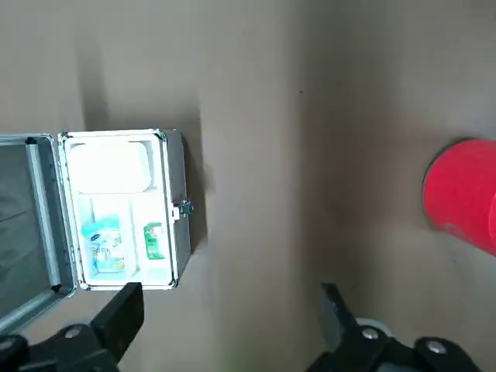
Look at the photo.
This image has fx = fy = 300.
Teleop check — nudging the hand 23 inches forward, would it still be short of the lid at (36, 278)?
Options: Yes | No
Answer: No
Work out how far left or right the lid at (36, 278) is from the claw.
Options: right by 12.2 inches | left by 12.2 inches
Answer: left by 12.2 inches
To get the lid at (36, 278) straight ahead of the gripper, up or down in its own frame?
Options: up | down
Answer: down
